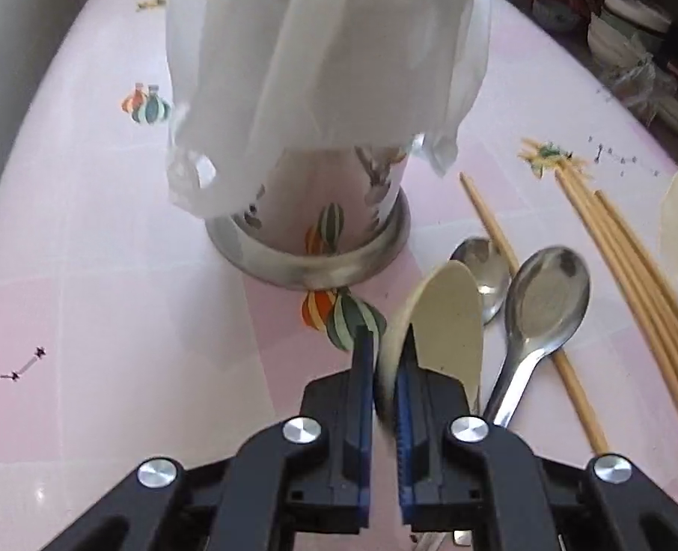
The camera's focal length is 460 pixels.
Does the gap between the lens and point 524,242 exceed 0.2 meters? yes
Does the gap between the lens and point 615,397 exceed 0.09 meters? yes
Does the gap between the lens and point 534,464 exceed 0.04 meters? yes
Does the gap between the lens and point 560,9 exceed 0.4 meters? yes
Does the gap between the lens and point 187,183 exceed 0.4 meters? no
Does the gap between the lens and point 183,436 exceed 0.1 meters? yes
